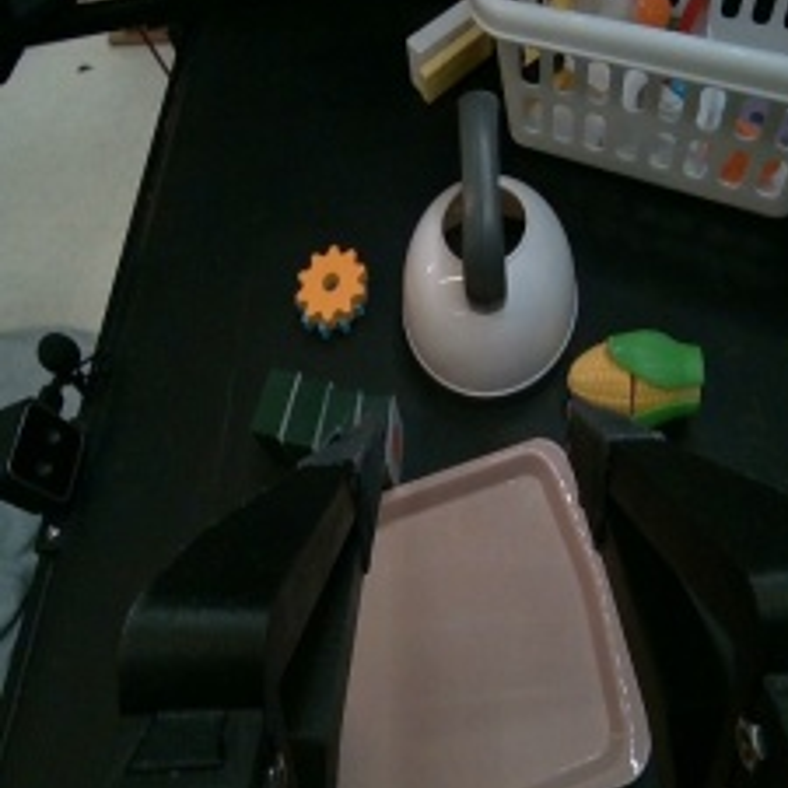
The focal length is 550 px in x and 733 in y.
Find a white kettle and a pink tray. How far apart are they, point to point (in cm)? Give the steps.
White kettle: pixel (488, 281), depth ≈ 31.7 cm
Pink tray: pixel (509, 639), depth ≈ 31.2 cm
Gap in the image plane ≈ 15.3 cm
Depth gap = 31.7 − 31.2 = 0.5 cm
Distance = √(gap in the image plane² + depth gap²) = √(15.3² + 0.5²) = 15.3 cm
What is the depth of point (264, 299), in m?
0.437
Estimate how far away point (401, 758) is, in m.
0.293
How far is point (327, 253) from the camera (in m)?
0.449
